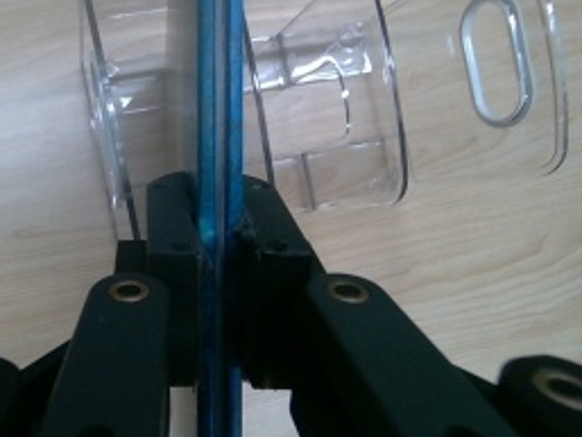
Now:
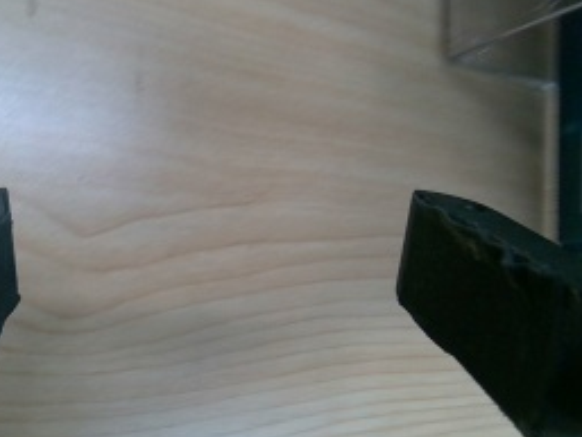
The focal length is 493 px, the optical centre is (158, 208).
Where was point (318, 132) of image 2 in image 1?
[50, 316]
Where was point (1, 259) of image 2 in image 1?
on the gripper
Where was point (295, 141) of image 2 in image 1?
[38, 325]
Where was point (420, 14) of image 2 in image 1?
[99, 227]
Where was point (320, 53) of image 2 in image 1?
[41, 276]
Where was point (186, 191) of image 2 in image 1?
out of view
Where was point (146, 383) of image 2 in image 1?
out of view
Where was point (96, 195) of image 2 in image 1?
out of view
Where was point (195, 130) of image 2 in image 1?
out of view
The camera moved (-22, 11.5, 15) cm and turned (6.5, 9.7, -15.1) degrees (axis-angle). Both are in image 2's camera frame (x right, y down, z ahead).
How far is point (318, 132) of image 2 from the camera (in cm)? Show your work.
Same point in image 1: (50, 316)
Lens distortion: small
Without the rotation = (50, 316) rotated by (-6.5, -9.7, 15.1) degrees = (-81, 337)
Disparity in x = -81 - 318 = -399 px
Pixels from centre = -81 - 158 = -239 px
Depth = (focal length · move right - pixels from centre · move ahead) / disparity = (493 · (-22) - (-239) · 15) / (-399) = (-10846 - (-3585)) / (-399) = -7261 / (-399) = 18.2 cm
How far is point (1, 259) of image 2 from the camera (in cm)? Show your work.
Same point in image 1: it moves with the camera, so can't triangulate
Depth ≈ 9.1 cm
